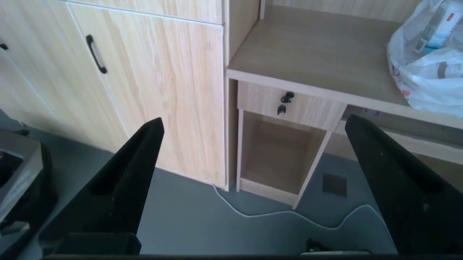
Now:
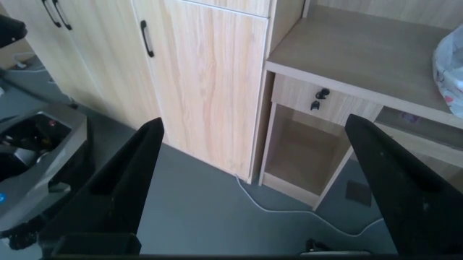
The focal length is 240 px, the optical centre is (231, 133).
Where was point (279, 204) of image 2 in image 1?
[259, 207]
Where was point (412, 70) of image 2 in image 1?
[370, 65]
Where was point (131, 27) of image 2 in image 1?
[76, 42]
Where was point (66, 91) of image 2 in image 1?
[14, 116]
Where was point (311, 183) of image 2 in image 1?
[288, 182]
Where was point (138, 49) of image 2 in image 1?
[88, 66]
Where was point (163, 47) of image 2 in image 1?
[115, 62]
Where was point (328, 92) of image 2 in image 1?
[292, 95]
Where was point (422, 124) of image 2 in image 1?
[384, 117]
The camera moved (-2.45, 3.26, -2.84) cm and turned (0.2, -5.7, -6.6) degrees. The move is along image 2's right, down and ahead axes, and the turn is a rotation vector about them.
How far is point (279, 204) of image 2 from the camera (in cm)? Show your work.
Match in image 1: (259, 207)
Lens distortion: small
Without the rotation = (259, 207) rotated by (-0.2, 5.7, 6.6) degrees = (275, 213)
Disparity in y = 213 - 204 = 9 px, too small to triangulate
Depth ≈ 100.4 cm
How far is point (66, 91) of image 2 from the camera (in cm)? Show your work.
Match in image 1: (14, 116)
Lens distortion: small
Without the rotation = (14, 116) rotated by (-0.2, 5.7, 6.6) degrees = (57, 97)
Disparity in x = 57 - 66 = -9 px, too small to triangulate
Depth ≈ 124.8 cm
